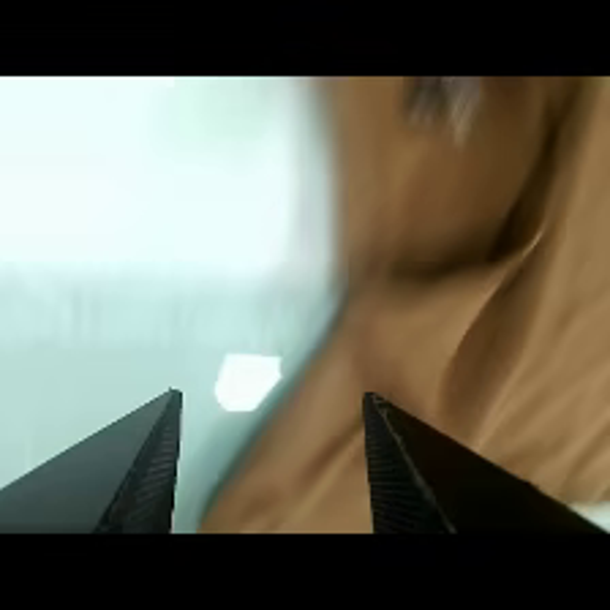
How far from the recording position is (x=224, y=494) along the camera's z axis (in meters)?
0.295

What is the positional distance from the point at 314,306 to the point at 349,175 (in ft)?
0.176

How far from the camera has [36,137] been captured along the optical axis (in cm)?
19.2

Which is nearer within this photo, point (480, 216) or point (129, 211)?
point (129, 211)

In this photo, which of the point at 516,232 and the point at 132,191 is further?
the point at 516,232

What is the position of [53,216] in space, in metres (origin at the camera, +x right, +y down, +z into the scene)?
(-0.073, -0.031, 0.205)

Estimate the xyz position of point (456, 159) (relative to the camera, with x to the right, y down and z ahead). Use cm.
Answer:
(6.6, -6.1, 25.3)

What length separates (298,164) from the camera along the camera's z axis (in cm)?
22.8

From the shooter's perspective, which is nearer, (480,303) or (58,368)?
(58,368)

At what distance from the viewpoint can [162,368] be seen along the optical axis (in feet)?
0.817

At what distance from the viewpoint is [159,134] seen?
0.674 ft

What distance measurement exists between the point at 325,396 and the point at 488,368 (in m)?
0.089

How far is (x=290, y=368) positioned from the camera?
0.272 m

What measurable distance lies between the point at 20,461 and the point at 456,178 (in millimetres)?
200

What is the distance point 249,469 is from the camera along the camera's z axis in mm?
293

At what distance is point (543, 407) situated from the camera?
0.354 metres

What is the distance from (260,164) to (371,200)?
0.159 feet

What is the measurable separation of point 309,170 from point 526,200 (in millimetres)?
105

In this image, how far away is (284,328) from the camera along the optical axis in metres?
0.261

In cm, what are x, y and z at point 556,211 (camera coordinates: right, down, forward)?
(11.9, -4.6, 28.6)

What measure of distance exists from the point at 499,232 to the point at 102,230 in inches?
6.52
